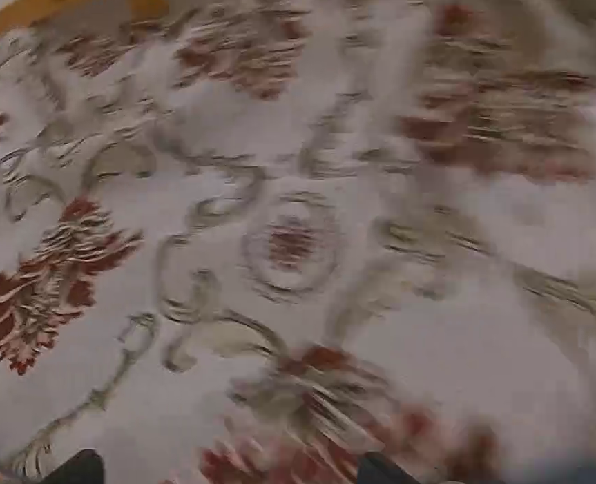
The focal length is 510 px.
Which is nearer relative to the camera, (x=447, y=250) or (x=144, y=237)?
(x=447, y=250)

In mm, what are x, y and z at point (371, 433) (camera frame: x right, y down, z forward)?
(31, 75, 196)

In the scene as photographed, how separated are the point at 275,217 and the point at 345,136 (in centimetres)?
9.8

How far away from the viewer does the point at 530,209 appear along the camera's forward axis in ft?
0.885

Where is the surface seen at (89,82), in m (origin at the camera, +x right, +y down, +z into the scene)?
(-0.240, -0.200, 0.565)

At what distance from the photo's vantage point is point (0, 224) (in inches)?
18.34

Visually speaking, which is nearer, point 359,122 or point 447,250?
point 447,250

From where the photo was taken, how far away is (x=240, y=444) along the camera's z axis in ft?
0.693

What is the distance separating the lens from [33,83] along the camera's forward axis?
1.829ft

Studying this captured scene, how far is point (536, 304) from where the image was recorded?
0.723 ft

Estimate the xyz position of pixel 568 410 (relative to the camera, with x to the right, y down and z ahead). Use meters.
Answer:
(0.113, 0.063, 0.183)

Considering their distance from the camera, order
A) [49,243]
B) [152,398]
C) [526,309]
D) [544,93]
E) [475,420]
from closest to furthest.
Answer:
[475,420] → [526,309] → [152,398] → [544,93] → [49,243]

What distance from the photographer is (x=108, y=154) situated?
0.449 metres

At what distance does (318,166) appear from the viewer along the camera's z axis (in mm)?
380

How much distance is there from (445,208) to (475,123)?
0.268ft

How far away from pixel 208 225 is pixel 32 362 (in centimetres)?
15.7

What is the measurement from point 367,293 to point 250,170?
0.179m

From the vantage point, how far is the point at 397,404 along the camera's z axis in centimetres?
20.3

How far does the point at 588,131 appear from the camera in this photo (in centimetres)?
25.6

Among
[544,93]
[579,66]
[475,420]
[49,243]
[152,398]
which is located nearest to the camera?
[475,420]

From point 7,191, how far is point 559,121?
1.589 feet

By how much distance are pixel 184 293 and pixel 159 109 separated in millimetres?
219

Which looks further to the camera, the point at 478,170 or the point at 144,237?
the point at 144,237
